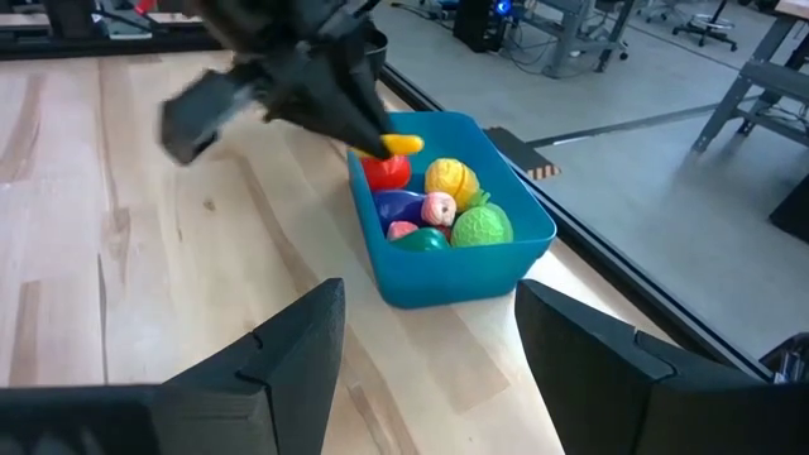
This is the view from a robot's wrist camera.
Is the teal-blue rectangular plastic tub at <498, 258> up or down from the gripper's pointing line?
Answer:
down
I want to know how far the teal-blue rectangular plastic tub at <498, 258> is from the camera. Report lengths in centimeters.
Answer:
27.7
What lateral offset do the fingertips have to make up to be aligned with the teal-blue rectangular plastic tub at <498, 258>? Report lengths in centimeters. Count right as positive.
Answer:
5.5
